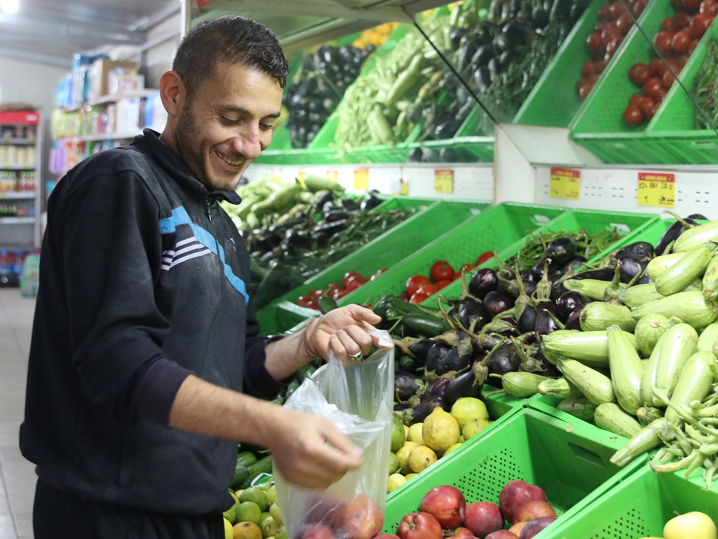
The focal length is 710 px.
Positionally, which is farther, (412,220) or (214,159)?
(412,220)

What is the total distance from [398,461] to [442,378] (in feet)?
1.06

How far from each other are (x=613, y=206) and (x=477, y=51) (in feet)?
3.16

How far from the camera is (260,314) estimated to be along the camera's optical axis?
389 cm

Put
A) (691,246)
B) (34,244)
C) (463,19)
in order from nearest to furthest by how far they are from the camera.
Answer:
(691,246), (463,19), (34,244)

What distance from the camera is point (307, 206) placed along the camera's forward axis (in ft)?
17.4

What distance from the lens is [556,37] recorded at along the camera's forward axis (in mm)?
2957

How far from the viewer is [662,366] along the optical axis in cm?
171

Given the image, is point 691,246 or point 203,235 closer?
point 203,235

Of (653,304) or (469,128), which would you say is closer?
(653,304)

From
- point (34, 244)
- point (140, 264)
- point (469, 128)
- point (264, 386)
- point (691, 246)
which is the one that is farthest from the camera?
point (34, 244)

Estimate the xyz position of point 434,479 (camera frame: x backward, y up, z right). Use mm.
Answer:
(-1928, -568, 204)

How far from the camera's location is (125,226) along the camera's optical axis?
1223 millimetres

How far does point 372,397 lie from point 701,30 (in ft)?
5.90

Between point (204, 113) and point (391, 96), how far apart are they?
10.7 feet

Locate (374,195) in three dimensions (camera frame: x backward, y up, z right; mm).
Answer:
(-5011, 525, 113)

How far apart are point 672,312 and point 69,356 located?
1474 mm

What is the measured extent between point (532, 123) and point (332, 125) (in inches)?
93.2

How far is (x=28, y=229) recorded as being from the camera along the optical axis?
1315 cm

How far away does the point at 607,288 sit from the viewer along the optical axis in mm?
2246

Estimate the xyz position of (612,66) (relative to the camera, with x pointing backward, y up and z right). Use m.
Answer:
(-2.94, 0.85, 1.07)

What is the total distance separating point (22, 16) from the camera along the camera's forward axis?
11.0 m

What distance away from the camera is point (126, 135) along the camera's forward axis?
869 centimetres
